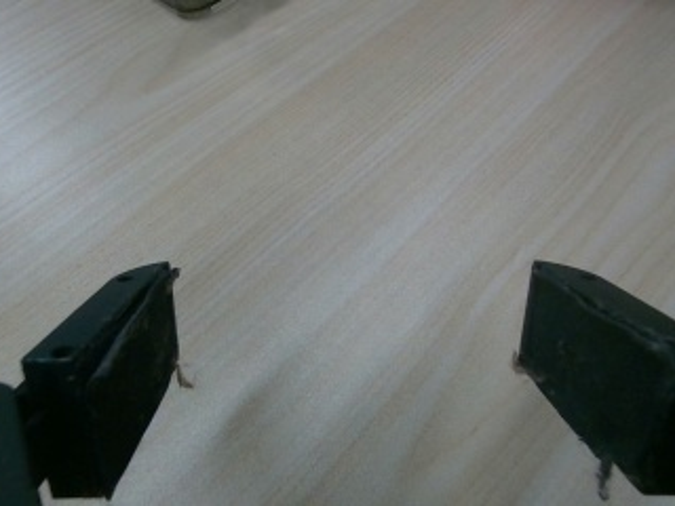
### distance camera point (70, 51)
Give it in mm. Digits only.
215

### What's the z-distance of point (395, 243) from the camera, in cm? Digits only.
14.9

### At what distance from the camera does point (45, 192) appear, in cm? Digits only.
16.6

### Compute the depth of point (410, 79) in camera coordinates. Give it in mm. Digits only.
193

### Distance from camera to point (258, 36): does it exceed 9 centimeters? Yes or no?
yes

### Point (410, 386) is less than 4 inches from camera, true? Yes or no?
no

